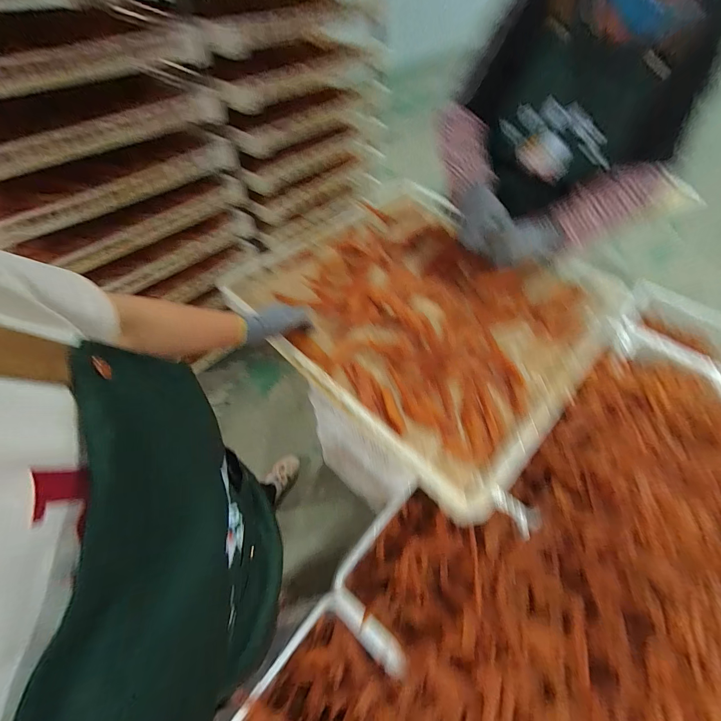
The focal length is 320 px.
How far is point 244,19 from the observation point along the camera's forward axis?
2.816 feet

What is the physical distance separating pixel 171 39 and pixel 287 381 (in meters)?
1.169

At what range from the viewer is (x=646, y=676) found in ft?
2.380

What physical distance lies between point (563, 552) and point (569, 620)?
16.0 centimetres

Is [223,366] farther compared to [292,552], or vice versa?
[223,366]

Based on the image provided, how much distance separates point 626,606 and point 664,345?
113.0cm

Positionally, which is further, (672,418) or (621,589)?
(672,418)

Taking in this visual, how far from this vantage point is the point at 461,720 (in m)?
0.693

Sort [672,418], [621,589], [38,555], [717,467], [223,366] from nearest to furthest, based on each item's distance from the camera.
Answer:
[38,555]
[621,589]
[717,467]
[672,418]
[223,366]

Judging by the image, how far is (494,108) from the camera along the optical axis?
0.717 m

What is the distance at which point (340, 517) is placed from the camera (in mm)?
1200

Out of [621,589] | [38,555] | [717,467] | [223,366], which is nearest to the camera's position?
[38,555]

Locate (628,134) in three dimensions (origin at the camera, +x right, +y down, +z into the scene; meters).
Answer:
(0.546, -0.462, 0.647)

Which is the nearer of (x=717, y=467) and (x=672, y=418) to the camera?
(x=717, y=467)

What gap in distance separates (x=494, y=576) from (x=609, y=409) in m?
0.738

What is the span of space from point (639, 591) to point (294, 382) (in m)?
1.344

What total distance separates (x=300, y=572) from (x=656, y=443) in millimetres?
1254

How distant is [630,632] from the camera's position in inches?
30.86

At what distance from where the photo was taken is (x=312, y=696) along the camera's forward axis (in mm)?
789

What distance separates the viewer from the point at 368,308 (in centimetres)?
72.3

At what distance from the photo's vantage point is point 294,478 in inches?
48.79

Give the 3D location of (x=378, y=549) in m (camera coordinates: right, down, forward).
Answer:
(0.058, 0.598, 1.003)

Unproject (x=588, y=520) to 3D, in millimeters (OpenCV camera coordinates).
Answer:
(673, 472, 937)
